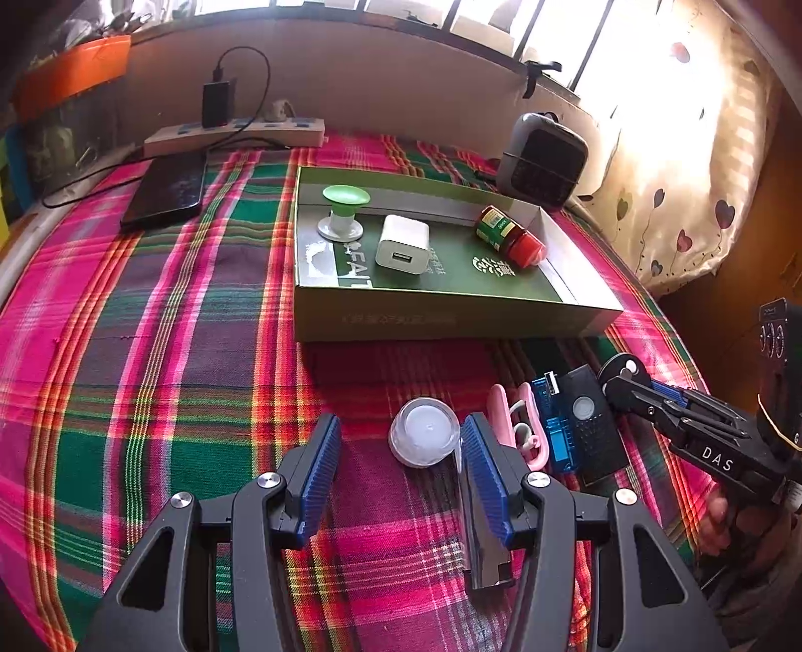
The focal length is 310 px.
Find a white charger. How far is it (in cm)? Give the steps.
Location: (402, 250)
Opposite edges: (380, 238), (429, 250)
Size in the image = √((429 − 380)² + (250 − 238)²) = 50 px
True size ≈ 3.2 cm
Distance = focal length × true size ÷ size in the image = 310 × 3.2 ÷ 50 = 19.8 cm
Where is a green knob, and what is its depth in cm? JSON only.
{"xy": [346, 200], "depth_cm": 18.5}
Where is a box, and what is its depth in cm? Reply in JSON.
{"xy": [380, 295], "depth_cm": 13.3}
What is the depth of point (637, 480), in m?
0.147
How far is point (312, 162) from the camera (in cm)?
28.5
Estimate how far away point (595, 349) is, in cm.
21.6
